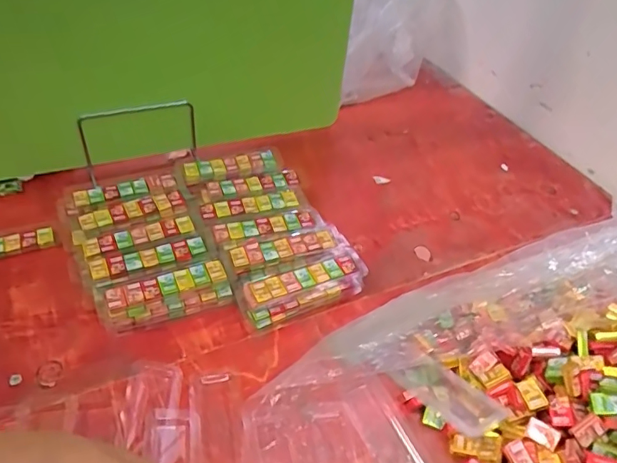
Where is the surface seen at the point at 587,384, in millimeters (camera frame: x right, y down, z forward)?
(235, 129, 423)

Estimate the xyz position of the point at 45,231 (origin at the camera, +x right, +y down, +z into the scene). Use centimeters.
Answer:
(-31.2, 0.0, 59.6)

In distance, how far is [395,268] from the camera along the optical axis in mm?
618

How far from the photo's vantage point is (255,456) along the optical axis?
429 millimetres

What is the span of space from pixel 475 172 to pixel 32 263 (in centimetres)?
62.0

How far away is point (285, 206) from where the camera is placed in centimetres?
63.5

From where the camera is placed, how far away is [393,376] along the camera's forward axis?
1.609 ft

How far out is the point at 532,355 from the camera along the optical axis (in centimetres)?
46.0

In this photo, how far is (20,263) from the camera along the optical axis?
1.854 ft

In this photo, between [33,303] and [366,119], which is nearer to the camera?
[33,303]

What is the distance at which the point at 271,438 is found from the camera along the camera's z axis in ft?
1.446

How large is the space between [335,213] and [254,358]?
0.255 m

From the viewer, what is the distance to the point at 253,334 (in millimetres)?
520

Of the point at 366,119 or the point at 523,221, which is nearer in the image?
the point at 523,221

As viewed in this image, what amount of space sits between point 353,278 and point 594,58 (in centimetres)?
54.5

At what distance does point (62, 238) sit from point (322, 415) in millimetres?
365

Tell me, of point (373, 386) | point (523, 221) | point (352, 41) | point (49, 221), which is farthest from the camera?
point (352, 41)

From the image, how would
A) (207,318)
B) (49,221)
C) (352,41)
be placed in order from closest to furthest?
(207,318), (49,221), (352,41)

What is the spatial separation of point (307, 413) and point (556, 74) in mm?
712

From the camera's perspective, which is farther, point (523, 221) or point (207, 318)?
point (523, 221)

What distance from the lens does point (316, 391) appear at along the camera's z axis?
18.50 inches

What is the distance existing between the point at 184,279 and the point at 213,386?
11.5 centimetres

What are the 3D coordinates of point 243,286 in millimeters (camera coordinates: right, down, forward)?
(-70, 59, 539)
